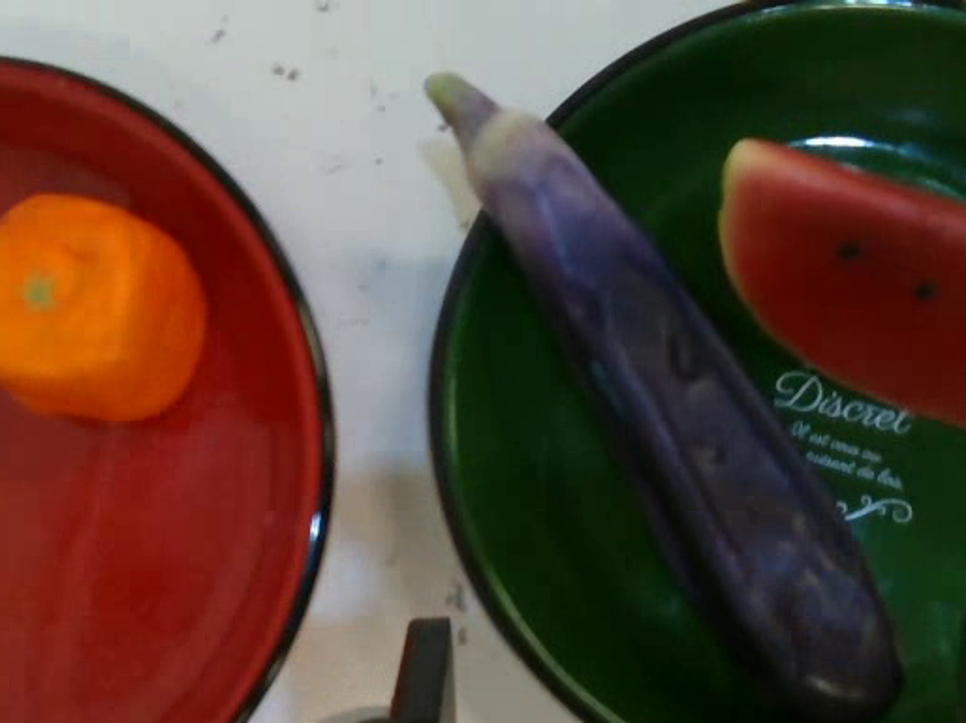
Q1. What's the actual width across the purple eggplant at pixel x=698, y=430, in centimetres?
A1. Around 3.9 cm

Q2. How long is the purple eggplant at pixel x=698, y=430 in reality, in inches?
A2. Around 8.7 in

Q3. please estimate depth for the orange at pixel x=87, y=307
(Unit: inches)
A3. Around 12.3 in

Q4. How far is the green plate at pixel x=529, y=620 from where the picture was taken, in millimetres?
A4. Around 312 mm

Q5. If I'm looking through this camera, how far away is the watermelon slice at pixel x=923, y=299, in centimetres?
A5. Around 28.0 cm

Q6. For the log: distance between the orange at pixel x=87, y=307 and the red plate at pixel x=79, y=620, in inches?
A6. Around 4.0 in

